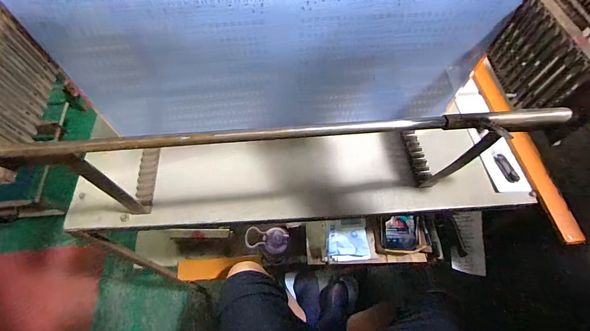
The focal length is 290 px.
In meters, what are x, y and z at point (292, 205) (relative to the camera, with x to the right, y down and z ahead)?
(-0.003, 0.070, 0.508)

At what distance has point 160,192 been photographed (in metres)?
0.476

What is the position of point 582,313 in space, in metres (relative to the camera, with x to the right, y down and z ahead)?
(0.487, 0.251, 0.496)

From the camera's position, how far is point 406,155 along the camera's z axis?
515 mm

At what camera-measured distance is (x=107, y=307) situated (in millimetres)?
1030

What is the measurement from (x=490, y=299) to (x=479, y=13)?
56.0cm

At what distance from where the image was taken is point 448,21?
1.177ft

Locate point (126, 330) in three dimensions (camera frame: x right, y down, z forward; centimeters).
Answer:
(-58.6, 57.6, 101.9)

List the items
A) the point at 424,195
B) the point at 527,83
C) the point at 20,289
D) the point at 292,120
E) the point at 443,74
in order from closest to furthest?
the point at 527,83 → the point at 443,74 → the point at 424,195 → the point at 292,120 → the point at 20,289

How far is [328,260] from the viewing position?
65.2 cm

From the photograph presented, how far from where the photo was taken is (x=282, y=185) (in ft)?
1.710

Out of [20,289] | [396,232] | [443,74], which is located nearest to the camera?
[443,74]

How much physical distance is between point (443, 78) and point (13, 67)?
1.748 ft

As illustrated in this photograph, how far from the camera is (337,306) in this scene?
104.1 cm

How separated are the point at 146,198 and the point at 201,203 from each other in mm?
85

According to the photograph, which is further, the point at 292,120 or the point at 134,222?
the point at 292,120

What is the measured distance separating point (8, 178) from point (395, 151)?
1.675 ft

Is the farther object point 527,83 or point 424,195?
point 424,195

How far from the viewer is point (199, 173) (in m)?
0.512

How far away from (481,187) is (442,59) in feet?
0.745

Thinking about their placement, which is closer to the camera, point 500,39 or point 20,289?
point 500,39

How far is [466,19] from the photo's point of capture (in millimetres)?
357

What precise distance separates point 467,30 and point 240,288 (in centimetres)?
102.3
